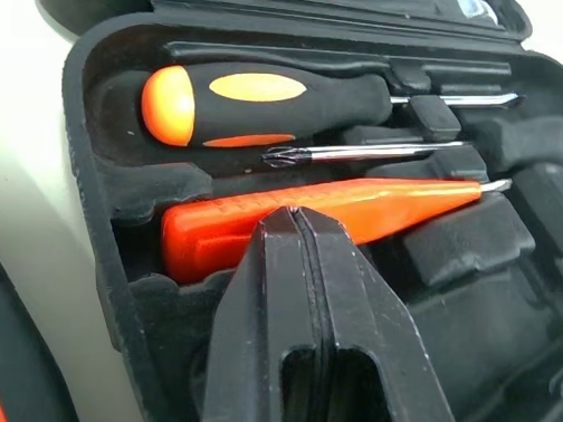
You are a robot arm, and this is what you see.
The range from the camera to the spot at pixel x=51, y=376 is 0.080 metres.
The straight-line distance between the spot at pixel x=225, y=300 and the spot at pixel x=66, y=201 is 0.073 metres.
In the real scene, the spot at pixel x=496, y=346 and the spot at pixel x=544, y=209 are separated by 0.055 metres, point to point.
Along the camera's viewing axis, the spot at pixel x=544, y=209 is 0.163 metres out.
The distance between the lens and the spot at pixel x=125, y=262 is 0.105 metres.
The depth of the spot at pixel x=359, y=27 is 0.161 metres.
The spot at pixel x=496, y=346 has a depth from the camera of 0.142 metres.
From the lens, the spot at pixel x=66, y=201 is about 0.118 metres away.
